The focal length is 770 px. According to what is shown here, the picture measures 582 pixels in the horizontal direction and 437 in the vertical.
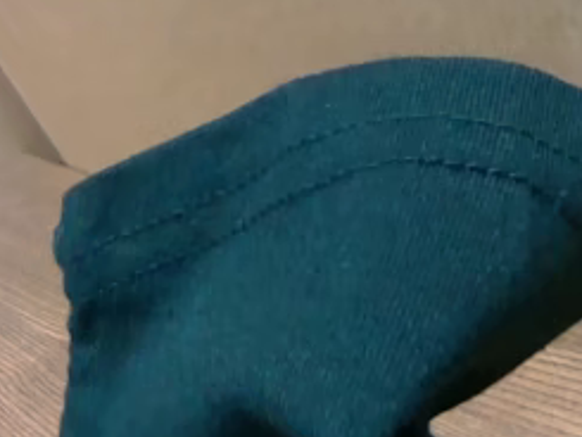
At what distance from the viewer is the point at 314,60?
0.467 meters

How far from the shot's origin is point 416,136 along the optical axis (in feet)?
0.336

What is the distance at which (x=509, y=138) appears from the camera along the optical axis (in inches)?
3.90

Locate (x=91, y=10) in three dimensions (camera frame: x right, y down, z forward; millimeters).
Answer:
(-156, -165, 614)

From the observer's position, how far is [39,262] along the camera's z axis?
0.757m

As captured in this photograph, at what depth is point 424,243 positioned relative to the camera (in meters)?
0.098

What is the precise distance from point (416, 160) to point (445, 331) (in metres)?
0.023

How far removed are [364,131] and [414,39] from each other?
31.0cm

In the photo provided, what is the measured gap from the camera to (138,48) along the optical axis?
0.604 metres

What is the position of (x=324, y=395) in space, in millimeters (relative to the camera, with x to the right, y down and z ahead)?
(4, 21, 95)

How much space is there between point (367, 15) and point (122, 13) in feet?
0.808

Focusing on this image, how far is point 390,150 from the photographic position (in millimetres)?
104

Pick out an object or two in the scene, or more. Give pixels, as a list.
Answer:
- shirt (364, 264)

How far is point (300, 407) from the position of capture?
97mm

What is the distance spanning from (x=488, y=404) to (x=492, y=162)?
0.385 metres
